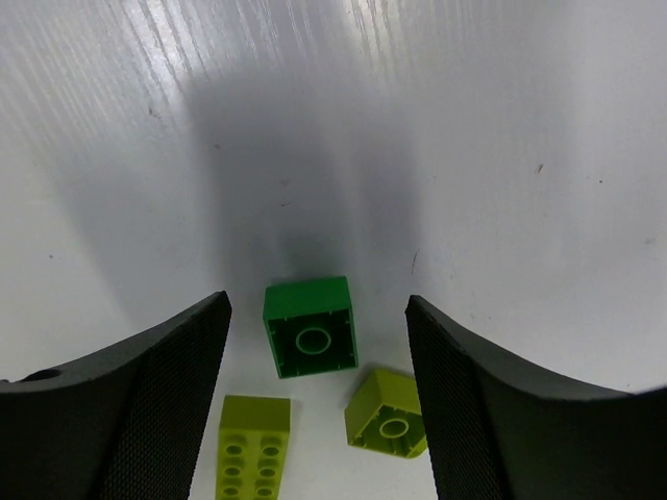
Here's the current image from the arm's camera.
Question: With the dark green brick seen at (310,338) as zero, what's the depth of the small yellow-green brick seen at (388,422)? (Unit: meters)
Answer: 0.032 m

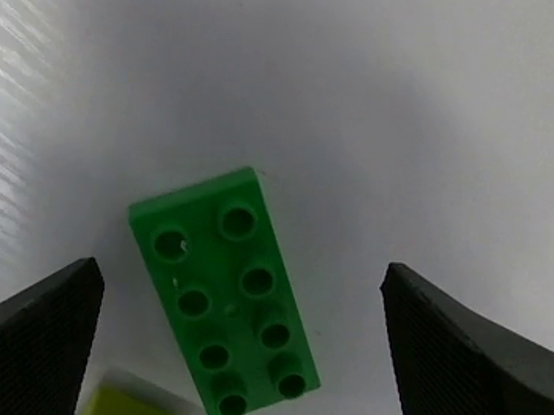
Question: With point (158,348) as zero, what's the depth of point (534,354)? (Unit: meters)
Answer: -0.069 m

